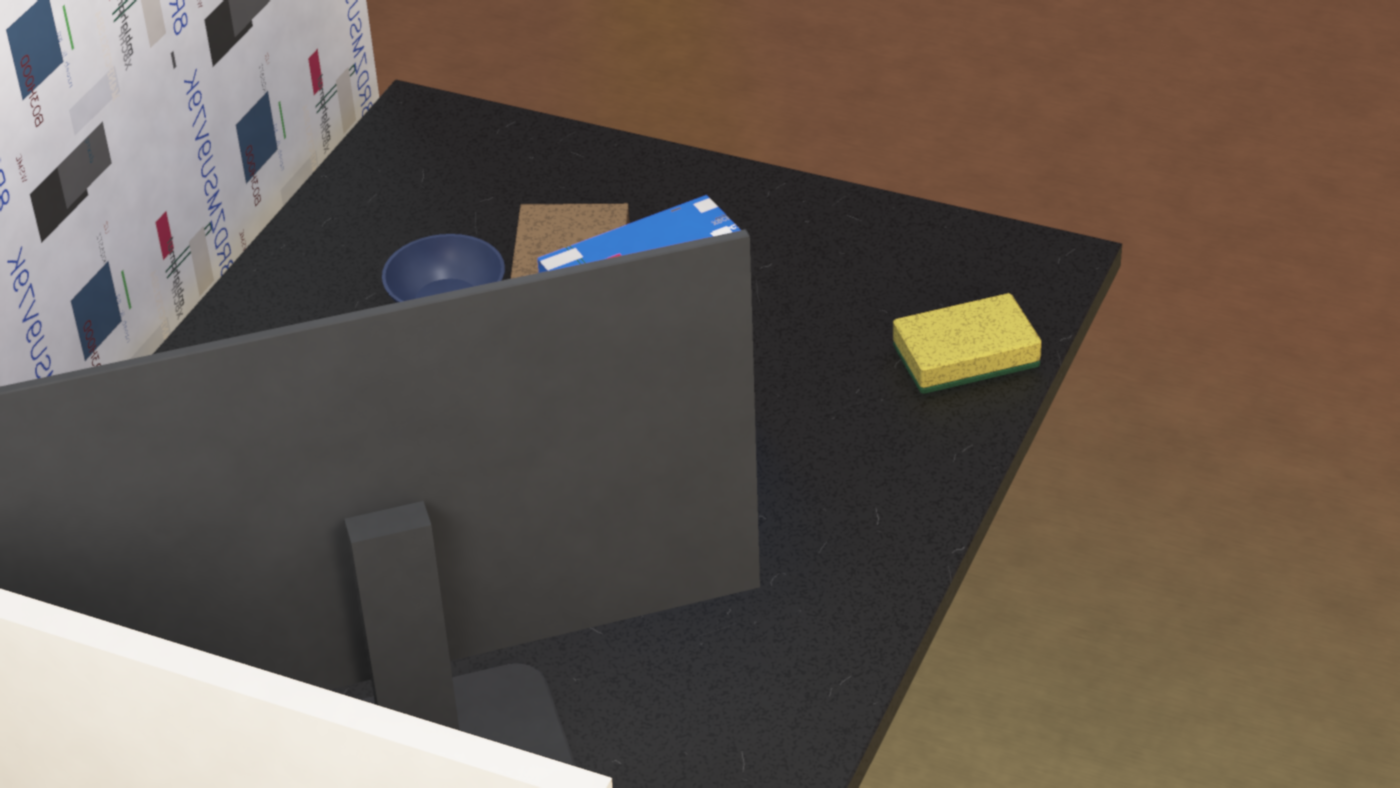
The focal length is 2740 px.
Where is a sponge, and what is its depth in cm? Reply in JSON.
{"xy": [966, 343], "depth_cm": 236.4}
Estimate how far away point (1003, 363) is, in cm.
236.6
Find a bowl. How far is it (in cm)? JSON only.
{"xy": [441, 266], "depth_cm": 250.0}
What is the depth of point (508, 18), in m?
3.99
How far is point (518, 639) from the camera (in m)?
1.98
